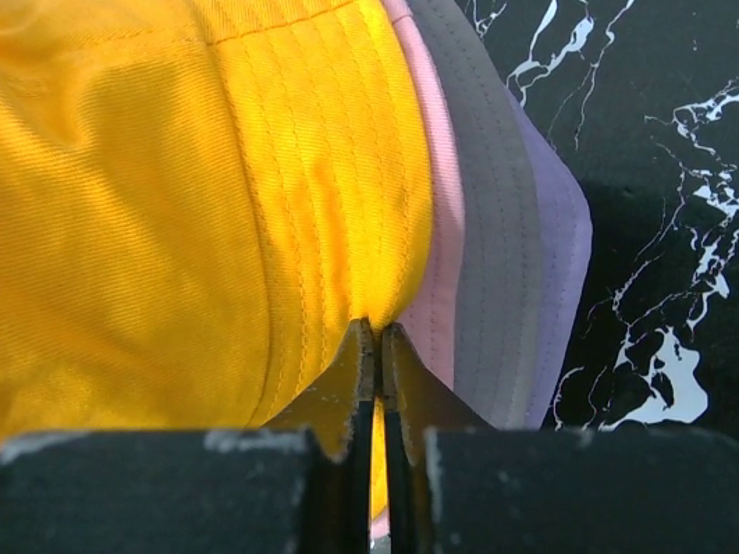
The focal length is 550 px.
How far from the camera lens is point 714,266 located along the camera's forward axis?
225mm

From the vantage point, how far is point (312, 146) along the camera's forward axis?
0.128m

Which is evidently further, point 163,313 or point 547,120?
point 547,120

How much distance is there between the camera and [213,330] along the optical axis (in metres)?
0.128

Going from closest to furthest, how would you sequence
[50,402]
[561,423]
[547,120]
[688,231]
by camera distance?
1. [50,402]
2. [688,231]
3. [561,423]
4. [547,120]

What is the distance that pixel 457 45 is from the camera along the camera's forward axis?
151 mm

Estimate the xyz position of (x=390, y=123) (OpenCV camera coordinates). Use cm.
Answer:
(0.5, -3.7, 13.1)

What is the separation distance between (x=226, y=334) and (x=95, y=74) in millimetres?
63

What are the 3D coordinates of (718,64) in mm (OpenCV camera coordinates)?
(161, -98, 241)

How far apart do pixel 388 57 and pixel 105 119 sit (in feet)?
0.215

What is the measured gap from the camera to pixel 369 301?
136mm

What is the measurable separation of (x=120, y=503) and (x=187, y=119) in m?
0.106

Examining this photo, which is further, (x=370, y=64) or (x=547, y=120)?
(x=547, y=120)

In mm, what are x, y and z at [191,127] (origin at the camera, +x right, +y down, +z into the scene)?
(-40, -34, 123)

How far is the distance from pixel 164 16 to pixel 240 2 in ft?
0.059

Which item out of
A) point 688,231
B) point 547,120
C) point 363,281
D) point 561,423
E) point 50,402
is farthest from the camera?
point 547,120

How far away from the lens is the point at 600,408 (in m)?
0.245

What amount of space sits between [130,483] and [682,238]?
25.6 centimetres

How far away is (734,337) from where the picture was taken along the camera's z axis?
215 millimetres

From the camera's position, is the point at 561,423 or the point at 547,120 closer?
the point at 561,423

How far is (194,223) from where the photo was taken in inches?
4.91

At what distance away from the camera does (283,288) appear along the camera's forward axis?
0.134m

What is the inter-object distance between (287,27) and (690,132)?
0.666ft
